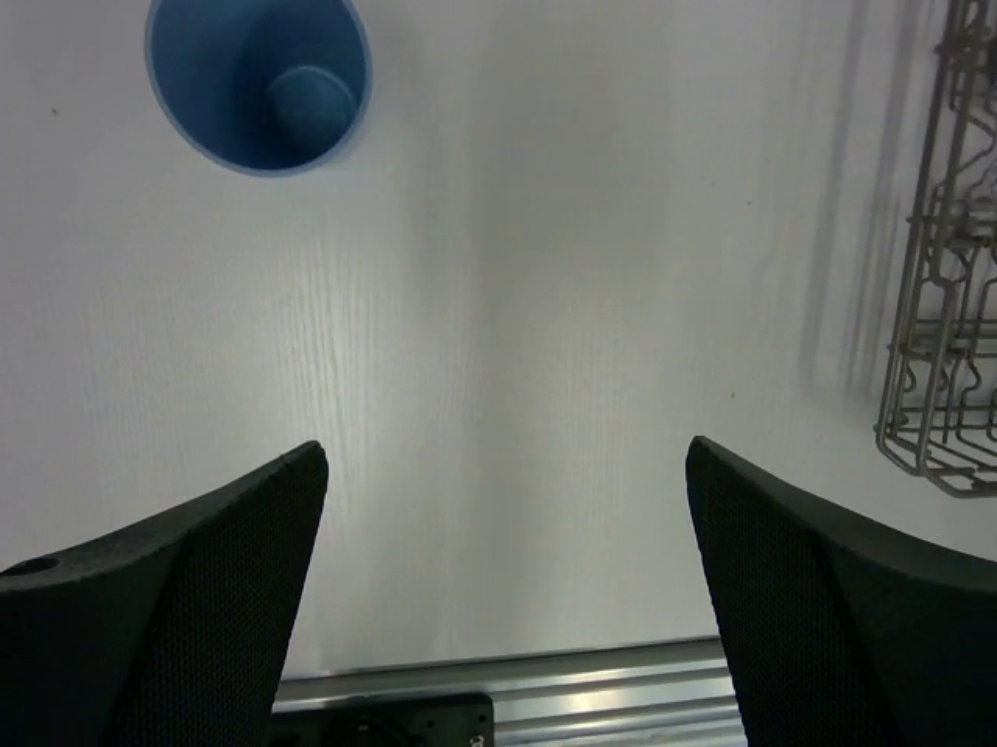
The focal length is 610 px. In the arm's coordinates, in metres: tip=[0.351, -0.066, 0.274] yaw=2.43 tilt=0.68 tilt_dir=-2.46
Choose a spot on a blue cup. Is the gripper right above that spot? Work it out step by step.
Blue cup: pixel (260, 81)
Going straight down, the gripper lands at: (446, 322)
Gap right in the image ≈ -0.102 m
Gap up in the image ≈ 0.142 m
Image right, in the arm's axes = (cos(yaw), sin(yaw)) = (cos(2.43), sin(2.43)) = (-0.757, 0.653)
Image up, in the arm's axes = (-sin(yaw), cos(yaw)) = (-0.653, -0.757)
Move = gap right * image right + gap up * image up = -0.102 * (-0.757, 0.653) + 0.142 * (-0.653, -0.757) = (-0.016, -0.174) m
New position = tip + move = (0.351, -0.066) + (-0.016, -0.174) = (0.335, -0.240) m
Distance to move = sqrt((-0.016)^2 + (-0.174)^2) = 0.175 m
Lined up (within 0.02 m)? 0.175 >= 0.02, so no
